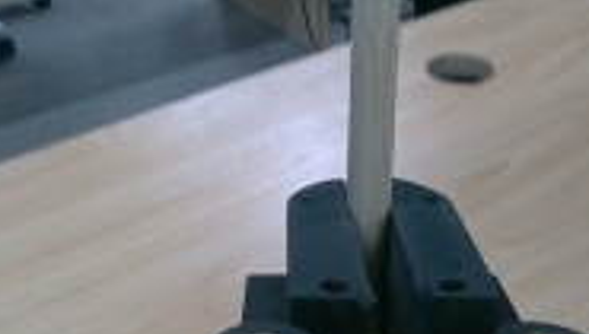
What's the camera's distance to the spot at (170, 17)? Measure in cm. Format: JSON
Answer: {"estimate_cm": 214.8}
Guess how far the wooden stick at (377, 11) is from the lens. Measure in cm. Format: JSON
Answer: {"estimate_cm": 8.9}
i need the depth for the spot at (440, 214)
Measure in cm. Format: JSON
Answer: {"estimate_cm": 9.6}
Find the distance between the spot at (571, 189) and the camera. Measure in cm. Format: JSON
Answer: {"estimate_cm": 39.2}
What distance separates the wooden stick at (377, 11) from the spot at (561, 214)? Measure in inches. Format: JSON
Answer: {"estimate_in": 12.6}
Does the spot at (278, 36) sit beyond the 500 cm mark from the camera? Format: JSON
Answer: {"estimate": false}
